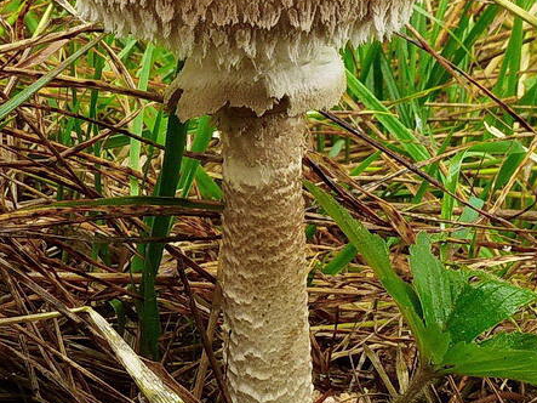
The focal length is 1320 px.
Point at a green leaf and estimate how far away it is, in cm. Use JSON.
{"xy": [375, 261], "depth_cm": 30.7}
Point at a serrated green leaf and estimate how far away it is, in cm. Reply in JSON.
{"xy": [524, 367], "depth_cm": 29.7}
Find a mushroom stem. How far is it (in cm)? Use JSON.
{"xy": [266, 272], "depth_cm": 37.3}
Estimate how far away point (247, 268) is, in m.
0.374
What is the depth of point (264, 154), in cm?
36.5
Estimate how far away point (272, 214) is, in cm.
37.1
